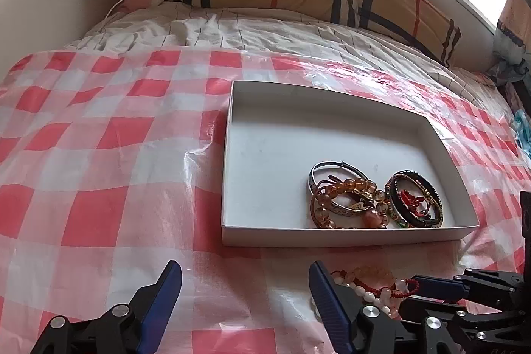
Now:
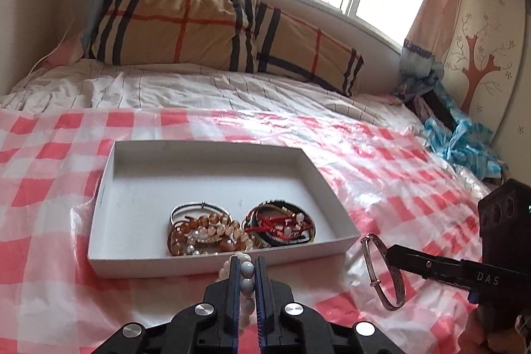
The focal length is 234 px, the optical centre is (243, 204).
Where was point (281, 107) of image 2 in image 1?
[390, 68]
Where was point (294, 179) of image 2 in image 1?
[418, 149]
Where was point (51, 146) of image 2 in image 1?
[145, 83]
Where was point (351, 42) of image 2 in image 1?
[448, 12]
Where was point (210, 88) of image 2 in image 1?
[316, 37]
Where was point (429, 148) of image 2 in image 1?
[518, 142]
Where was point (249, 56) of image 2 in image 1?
[351, 9]
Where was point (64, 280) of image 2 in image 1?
[178, 246]
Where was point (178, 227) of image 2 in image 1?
[322, 189]
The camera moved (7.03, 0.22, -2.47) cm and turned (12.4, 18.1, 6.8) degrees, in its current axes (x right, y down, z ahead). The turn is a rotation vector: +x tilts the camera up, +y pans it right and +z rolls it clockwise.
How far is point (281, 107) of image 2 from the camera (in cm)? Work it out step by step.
Same point in image 1: (390, 68)
Lens distortion: too large to triangulate
Depth ≈ 64.7 cm
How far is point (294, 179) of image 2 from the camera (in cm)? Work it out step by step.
Same point in image 1: (418, 149)
Lens distortion: too large to triangulate
Depth ≈ 36.3 cm
